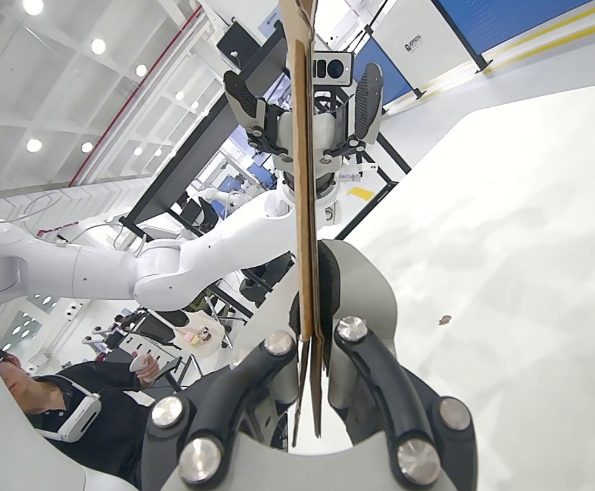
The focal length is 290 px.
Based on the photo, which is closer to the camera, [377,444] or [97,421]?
[377,444]

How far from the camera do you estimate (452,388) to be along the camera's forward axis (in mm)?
238

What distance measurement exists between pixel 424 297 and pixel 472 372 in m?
0.114

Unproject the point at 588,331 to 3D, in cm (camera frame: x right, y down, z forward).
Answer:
(20.1, 6.0, 18.2)

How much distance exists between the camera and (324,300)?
0.340 ft

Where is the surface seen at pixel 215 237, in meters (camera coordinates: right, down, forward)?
(-0.132, -0.007, 0.481)

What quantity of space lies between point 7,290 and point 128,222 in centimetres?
52.2

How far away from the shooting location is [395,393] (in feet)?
0.223

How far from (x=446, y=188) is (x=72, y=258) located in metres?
0.625

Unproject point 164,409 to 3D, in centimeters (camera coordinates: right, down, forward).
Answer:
(-3.2, 4.0, 7.3)

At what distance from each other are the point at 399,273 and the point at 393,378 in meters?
0.360

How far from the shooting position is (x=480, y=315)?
263mm

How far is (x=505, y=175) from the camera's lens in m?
0.368

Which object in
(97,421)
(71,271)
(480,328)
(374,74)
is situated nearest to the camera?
(374,74)

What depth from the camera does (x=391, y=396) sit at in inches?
2.67

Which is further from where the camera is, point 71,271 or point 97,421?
point 97,421

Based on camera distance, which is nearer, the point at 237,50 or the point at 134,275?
the point at 134,275

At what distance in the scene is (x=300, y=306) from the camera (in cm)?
10.1

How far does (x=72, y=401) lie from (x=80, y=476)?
3.072 ft

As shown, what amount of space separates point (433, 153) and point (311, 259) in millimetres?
612

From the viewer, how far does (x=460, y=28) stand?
8.106 ft

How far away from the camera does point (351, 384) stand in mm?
82

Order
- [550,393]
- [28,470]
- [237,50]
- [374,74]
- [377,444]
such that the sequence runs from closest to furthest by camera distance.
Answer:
[377,444], [550,393], [374,74], [28,470], [237,50]
